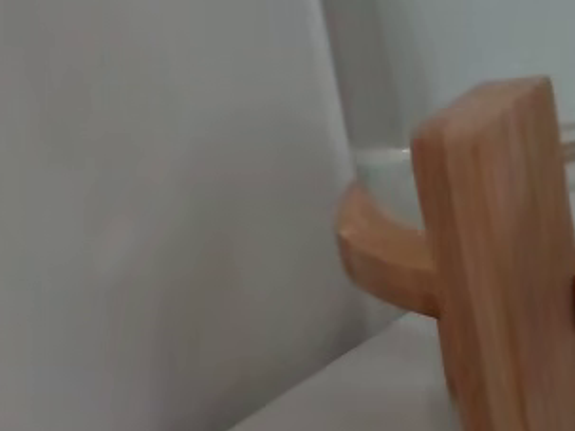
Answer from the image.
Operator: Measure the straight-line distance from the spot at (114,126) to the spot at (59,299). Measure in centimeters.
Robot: Somewhere around 6.3 cm.
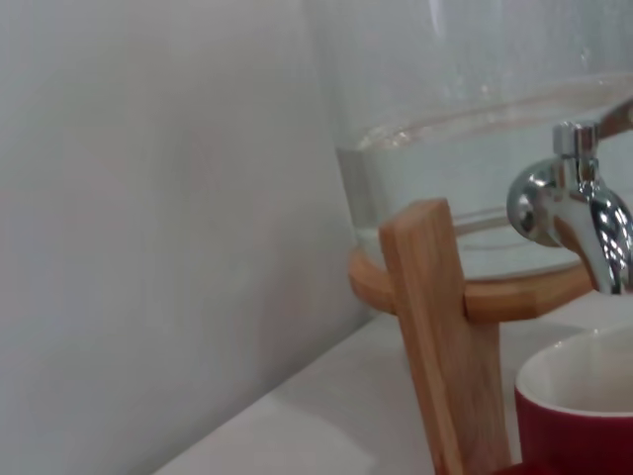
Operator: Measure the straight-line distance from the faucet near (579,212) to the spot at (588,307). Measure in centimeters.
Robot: Somewhere around 25.8 cm.
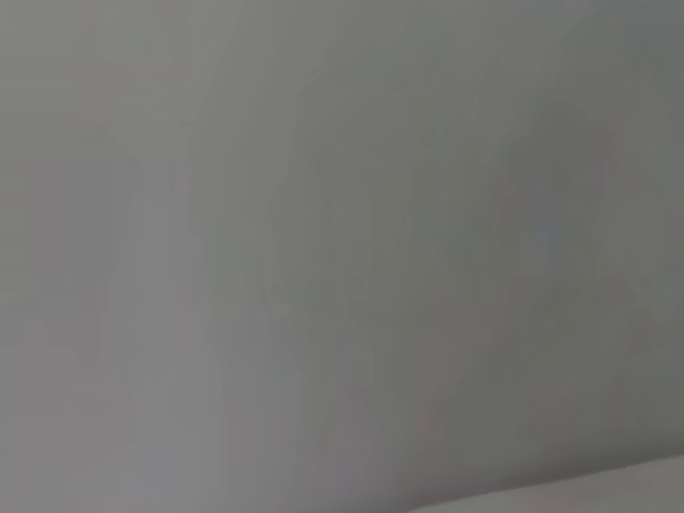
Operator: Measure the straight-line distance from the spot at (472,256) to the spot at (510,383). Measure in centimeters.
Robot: Somewhere around 6.9 cm.
